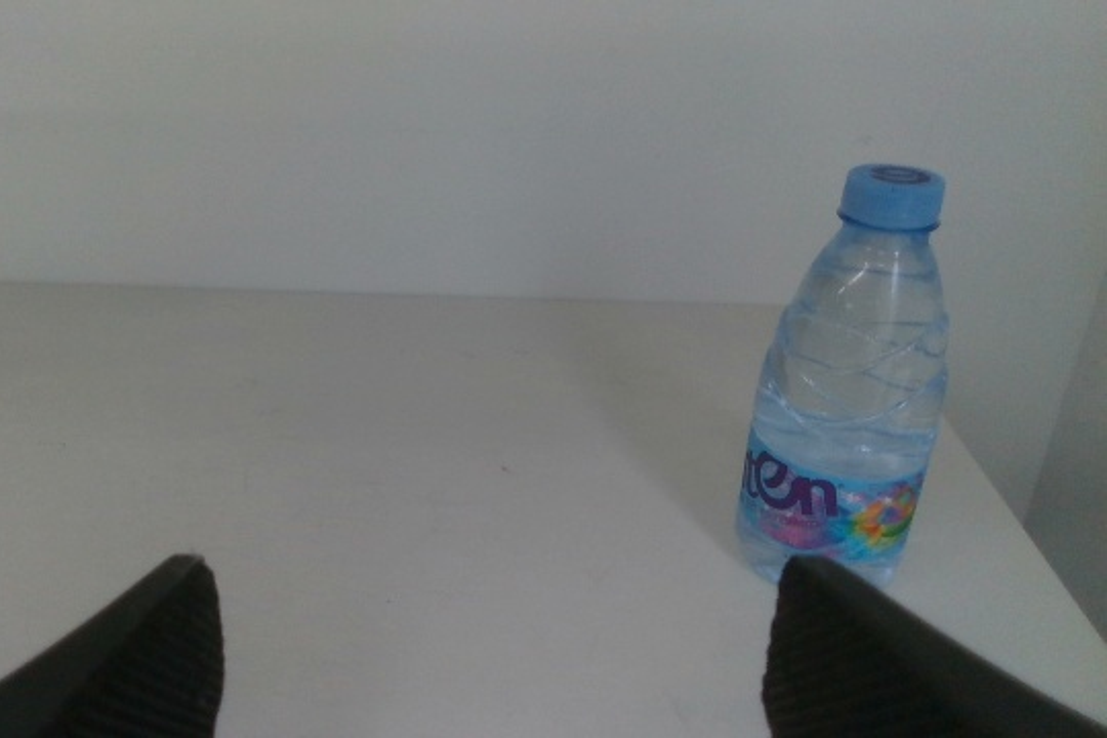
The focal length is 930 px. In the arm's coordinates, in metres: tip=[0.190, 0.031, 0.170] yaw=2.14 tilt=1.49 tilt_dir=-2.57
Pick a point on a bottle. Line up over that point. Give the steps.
Bottle: pixel (853, 370)
Where the gripper would land: below the picture
Gap right in the picture ≈ 0.131 m
Gap up in the picture ≈ 0.201 m
Picture right, in the arm's axes = (cos(yaw), sin(yaw)) = (cos(2.14), sin(2.14)) = (-0.539, 0.842)
Picture up, in the arm's axes = (-sin(yaw), cos(yaw)) = (-0.842, -0.539)
Move = gap right × picture right + gap up × picture up = 0.131 × (-0.539, 0.842) + 0.201 × (-0.842, -0.539) = (-0.240, 0.002) m
New position = tip + move = (0.190, 0.031) + (-0.240, 0.002) = (-0.050, 0.033) m
Length of the move = √((-0.240)² + 0.002²) = 0.240 m
Already lined up (within 0.02 m)? 0.240 ≥ 0.02, so no
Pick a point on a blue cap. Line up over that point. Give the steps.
Blue cap: pixel (890, 193)
Where the gripper would land: below the picture
Gap right in the picture ≈ 0.134 m
Gap up in the picture ≈ 0.205 m
Picture right, in the arm's axes = (cos(yaw), sin(yaw)) = (cos(2.14), sin(2.14)) = (-0.539, 0.842)
Picture up, in the arm's axes = (-sin(yaw), cos(yaw)) = (-0.842, -0.539)
Move = gap right × picture right + gap up × picture up = 0.134 × (-0.539, 0.842) + 0.205 × (-0.842, -0.539) = (-0.245, 0.002) m
New position = tip + move = (0.190, 0.031) + (-0.245, 0.002) = (-0.055, 0.033) m
Length of the move = √((-0.245)² + 0.002²) = 0.245 m
Already lined up (within 0.02 m)? 0.245 ≥ 0.02, so no
